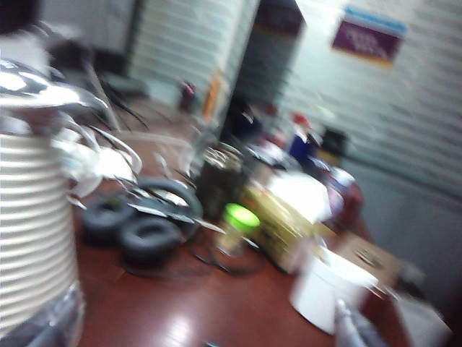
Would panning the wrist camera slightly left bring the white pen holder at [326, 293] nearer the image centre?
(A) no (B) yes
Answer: A
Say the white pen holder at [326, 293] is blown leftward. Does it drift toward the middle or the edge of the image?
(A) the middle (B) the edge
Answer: A
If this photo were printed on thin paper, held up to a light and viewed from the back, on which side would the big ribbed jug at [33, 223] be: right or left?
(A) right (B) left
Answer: A
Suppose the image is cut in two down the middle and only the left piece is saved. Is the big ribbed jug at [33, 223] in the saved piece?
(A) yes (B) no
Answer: A
